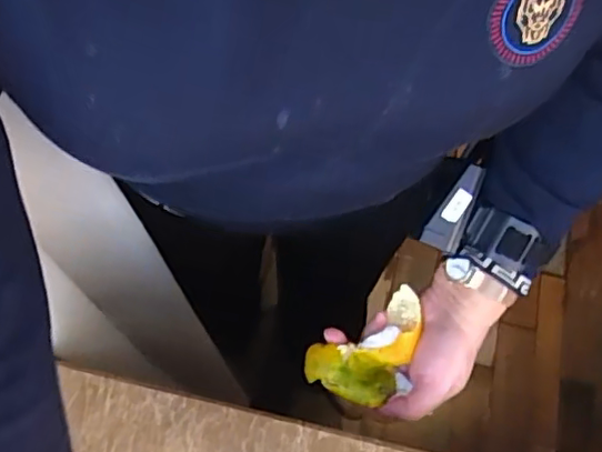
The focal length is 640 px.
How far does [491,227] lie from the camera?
0.48 m

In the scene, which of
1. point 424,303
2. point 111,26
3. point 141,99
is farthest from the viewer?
point 424,303

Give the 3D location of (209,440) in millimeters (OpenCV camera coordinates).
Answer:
(-65, 152, 455)

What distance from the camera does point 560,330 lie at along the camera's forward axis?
1430mm

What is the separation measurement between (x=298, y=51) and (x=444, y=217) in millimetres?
256

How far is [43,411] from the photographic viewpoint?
0.31 meters

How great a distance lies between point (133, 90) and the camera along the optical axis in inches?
9.51

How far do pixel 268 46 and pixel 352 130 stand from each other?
0.06m

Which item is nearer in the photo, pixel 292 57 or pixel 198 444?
pixel 292 57

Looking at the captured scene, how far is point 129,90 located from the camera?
0.792 ft

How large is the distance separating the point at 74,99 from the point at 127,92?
20 mm

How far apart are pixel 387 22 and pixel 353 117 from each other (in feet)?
0.15

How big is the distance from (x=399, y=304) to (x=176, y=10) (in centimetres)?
35.4

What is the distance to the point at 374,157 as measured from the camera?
30.3cm

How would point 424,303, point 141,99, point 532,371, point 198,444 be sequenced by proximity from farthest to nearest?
point 532,371
point 424,303
point 198,444
point 141,99

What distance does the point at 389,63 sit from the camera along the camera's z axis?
0.26 meters

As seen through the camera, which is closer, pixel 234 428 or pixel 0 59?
pixel 0 59

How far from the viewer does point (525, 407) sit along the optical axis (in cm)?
134.4

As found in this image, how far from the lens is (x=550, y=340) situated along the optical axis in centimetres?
142.3

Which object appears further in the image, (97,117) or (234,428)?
(234,428)

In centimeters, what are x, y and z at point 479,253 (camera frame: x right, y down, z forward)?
(13.3, 2.1, 48.1)

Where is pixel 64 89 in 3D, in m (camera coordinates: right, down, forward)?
(-0.088, -0.051, 0.237)

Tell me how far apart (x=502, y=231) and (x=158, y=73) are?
31.4 cm
